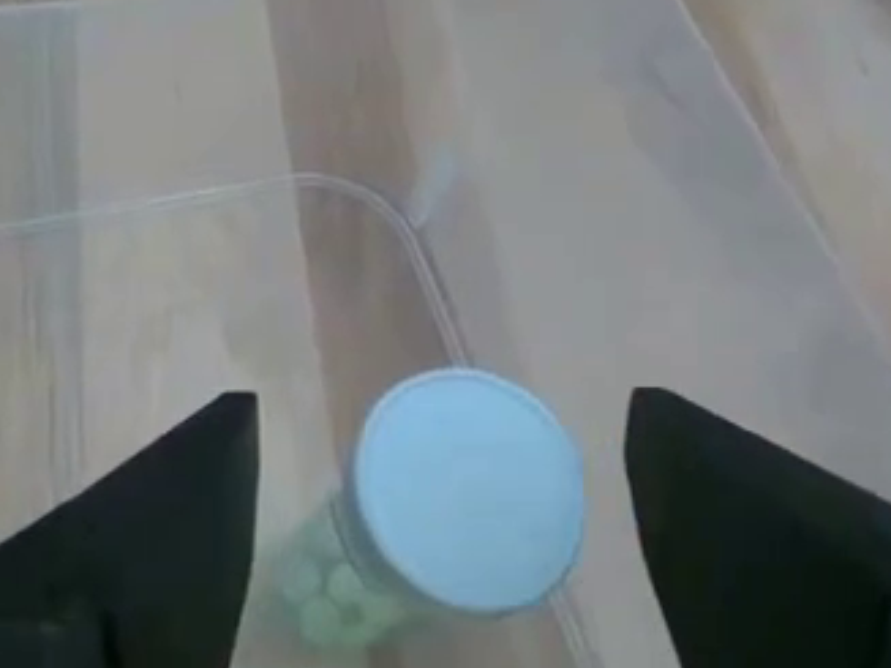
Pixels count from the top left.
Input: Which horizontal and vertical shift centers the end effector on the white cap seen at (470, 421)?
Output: right: 6 mm and up: 5 mm
